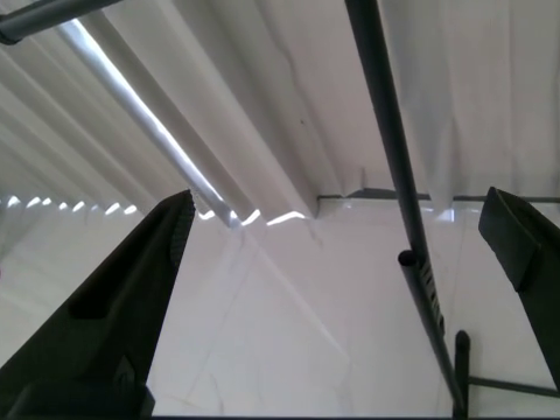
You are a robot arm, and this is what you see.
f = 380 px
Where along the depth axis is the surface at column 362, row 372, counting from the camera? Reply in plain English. About 44.1 inches.
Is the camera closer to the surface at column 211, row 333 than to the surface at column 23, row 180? Yep
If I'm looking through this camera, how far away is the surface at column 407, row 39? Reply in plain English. The camera is 38.1 inches from the surface at column 407, row 39.
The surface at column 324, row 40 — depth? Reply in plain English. The depth is 42.3 inches.
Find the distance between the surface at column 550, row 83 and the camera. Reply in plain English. Approximately 36.5 inches.
